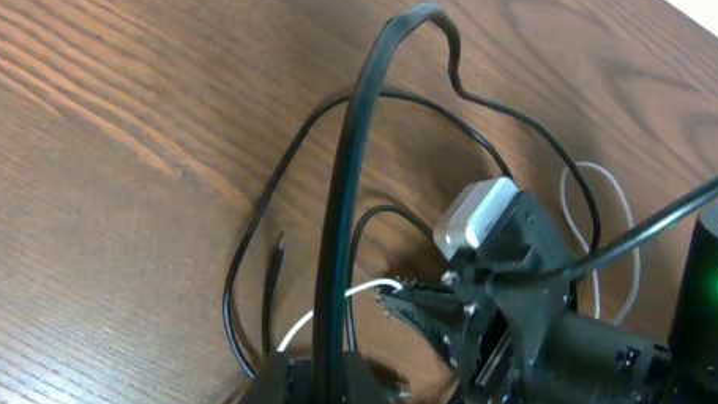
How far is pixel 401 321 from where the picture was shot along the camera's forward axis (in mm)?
345

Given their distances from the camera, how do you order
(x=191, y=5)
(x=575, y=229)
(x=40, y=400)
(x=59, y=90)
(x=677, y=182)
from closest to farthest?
(x=40, y=400)
(x=59, y=90)
(x=191, y=5)
(x=575, y=229)
(x=677, y=182)

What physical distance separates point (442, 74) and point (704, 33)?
28.3 centimetres

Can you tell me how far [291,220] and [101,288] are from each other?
0.120m

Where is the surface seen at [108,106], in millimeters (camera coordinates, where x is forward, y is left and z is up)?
(300, 154, 58)

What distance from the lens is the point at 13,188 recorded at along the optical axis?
275 mm

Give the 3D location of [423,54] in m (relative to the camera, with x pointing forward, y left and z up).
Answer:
(0.385, -0.047, 0.110)

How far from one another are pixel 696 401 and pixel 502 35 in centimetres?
29.1

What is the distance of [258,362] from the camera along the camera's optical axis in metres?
0.309

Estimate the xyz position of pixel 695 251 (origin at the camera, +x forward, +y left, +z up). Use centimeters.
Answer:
(20.1, -12.4, -1.8)

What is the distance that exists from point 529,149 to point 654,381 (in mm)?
211

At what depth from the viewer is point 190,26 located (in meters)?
0.326

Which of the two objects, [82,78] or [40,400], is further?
[82,78]

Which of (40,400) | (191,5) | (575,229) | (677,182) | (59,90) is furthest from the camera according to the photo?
(677,182)

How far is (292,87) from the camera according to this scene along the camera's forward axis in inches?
13.56

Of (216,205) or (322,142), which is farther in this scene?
(322,142)

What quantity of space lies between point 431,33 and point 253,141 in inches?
6.39

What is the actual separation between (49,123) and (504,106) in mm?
316

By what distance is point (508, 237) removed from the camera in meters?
0.234

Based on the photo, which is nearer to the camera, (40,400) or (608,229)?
(40,400)

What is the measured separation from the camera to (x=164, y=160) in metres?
0.308

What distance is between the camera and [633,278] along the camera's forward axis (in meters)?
0.421

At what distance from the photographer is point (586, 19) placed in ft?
1.468
